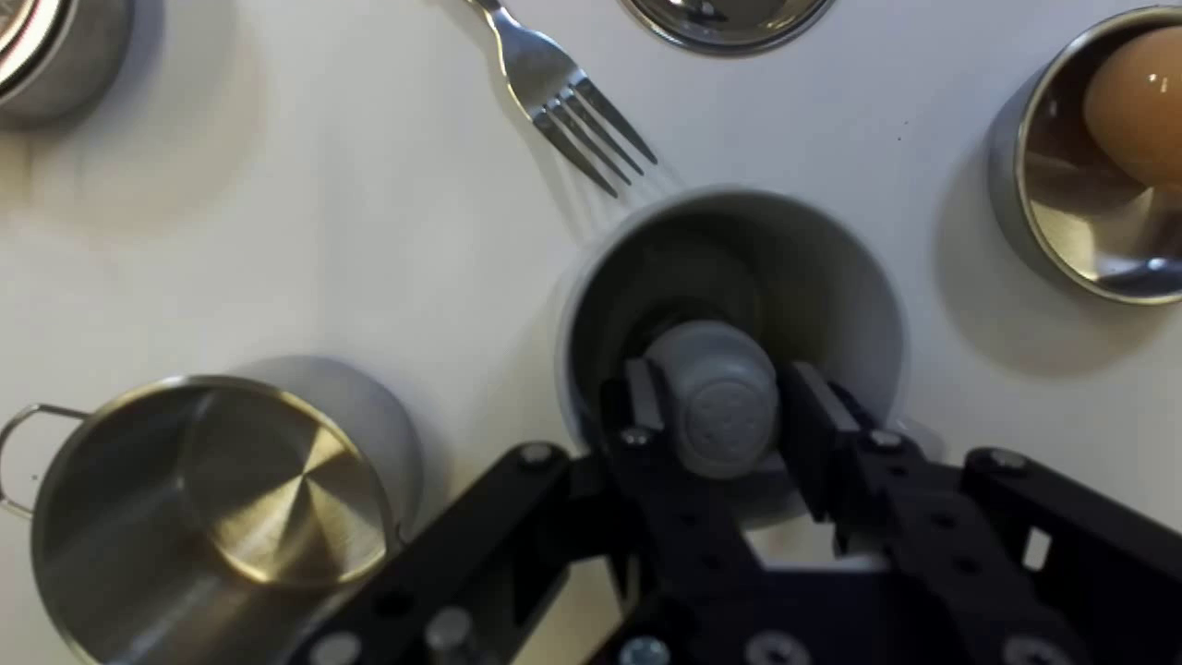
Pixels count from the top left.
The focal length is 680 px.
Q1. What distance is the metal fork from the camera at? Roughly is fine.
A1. about 24 centimetres

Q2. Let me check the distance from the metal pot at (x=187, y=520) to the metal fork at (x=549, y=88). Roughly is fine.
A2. about 20 centimetres

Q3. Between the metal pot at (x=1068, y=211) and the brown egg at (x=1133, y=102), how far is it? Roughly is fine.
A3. about 4 centimetres

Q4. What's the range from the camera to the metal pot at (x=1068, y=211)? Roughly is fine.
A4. about 25 centimetres

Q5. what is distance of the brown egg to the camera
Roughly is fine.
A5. about 22 centimetres

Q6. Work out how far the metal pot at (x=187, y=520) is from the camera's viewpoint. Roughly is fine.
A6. about 24 centimetres

